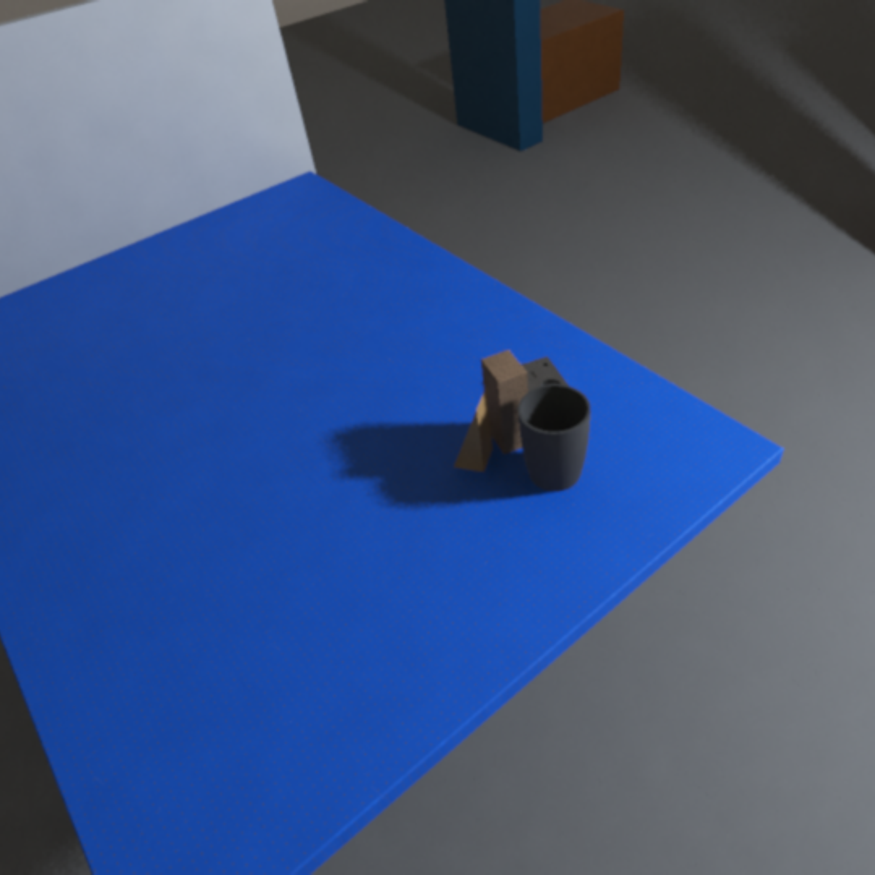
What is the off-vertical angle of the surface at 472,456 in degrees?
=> Approximately 0 degrees.
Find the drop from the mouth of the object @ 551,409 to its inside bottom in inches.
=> Approximately 4 inches.
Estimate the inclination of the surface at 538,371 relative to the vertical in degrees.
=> Approximately 89 degrees.
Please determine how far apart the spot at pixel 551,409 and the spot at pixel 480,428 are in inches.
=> Approximately 4 inches.
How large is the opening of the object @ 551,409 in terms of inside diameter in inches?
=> Approximately 3 inches.
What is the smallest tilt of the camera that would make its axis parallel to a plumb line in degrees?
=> Approximately 45 degrees.
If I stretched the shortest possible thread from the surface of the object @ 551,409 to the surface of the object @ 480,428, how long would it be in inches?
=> Approximately 2 inches.
